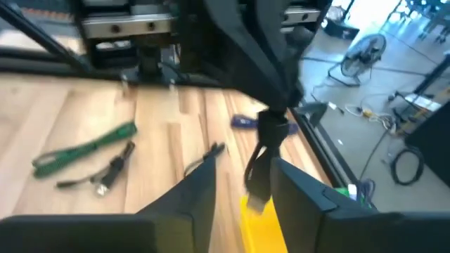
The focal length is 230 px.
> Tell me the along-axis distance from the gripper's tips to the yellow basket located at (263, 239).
approx. 16.9 centimetres
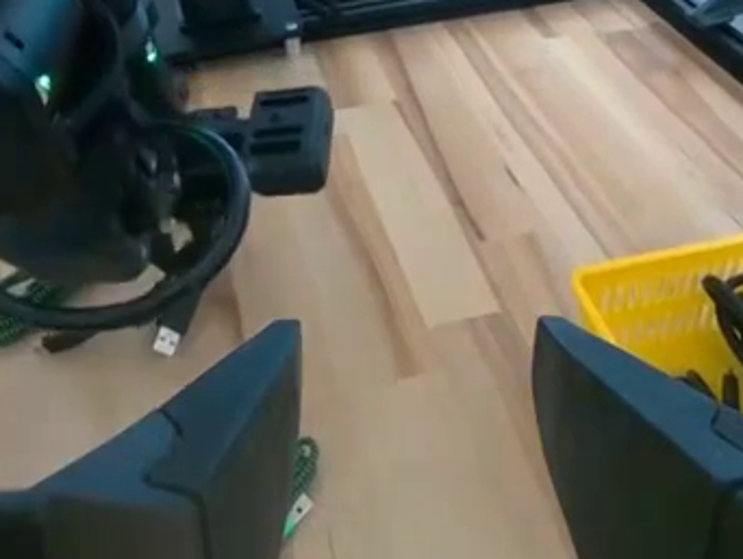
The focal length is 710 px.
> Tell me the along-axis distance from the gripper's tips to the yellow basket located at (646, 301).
approx. 19.9 centimetres
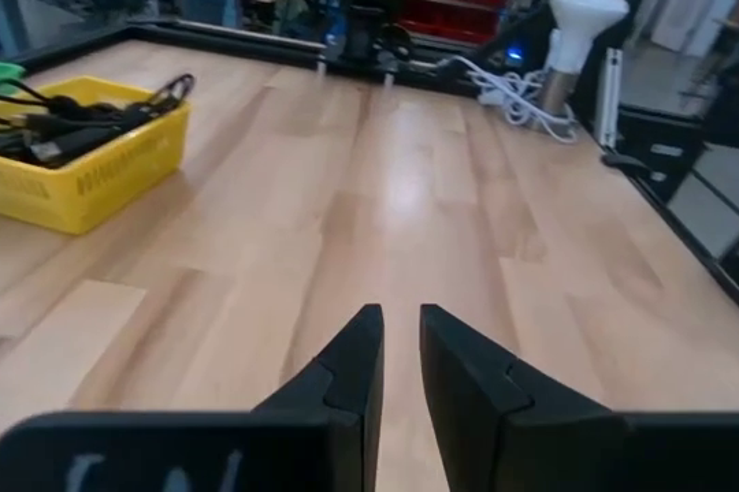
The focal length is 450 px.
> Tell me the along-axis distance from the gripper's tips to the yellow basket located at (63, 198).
approx. 16.8 centimetres
